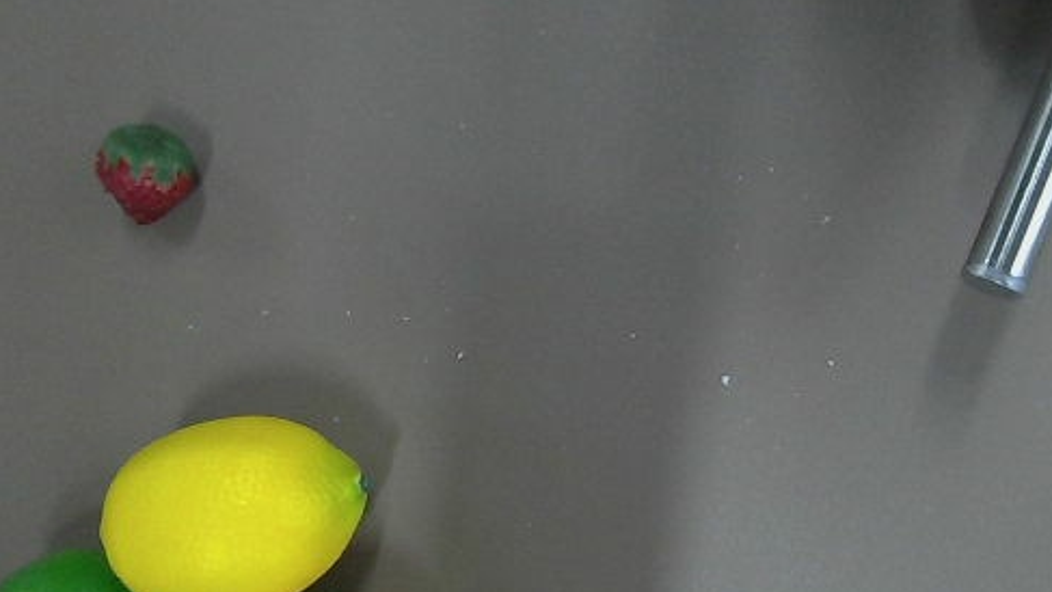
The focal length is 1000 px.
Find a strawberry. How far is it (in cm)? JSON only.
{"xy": [145, 165], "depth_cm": 34.9}
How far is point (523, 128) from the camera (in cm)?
35.8
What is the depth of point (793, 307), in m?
0.349
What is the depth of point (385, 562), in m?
0.374
